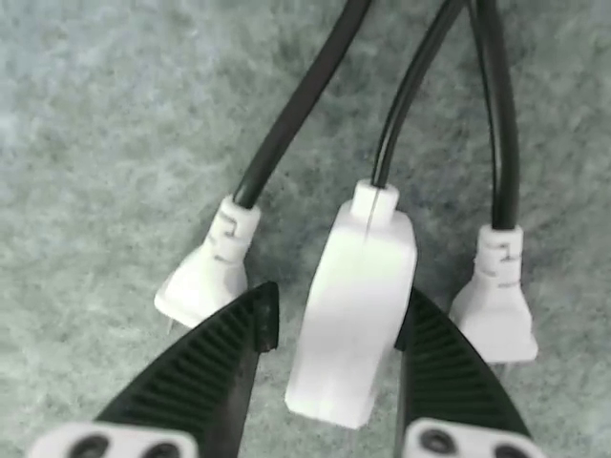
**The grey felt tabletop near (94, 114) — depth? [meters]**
About 0.11 m

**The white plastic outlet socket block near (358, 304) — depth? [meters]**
About 0.10 m

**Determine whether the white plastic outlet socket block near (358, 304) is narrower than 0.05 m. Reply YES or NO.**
YES

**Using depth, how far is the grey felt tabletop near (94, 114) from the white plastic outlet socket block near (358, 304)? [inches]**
About 3 in

